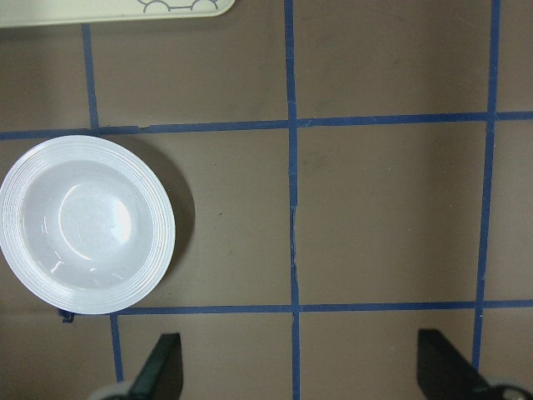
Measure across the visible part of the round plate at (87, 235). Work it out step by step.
Real span ≈ 22.0 cm
Opposite edges: (87, 137), (87, 313)
Apparent span = 313 - 137 = 176 px
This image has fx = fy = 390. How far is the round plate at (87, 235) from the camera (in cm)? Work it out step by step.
Distance from the camera = focal length · real span / apparent span = 390 · 22.0 / 176 = 48.8 cm
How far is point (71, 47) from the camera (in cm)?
46.4
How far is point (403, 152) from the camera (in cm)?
47.2
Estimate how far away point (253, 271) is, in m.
0.50
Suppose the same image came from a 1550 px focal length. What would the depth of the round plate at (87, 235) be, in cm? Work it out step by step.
Distance from the camera = focal length · real span / apparent span = 1550 · 22.0 / 176 = 193.8 cm
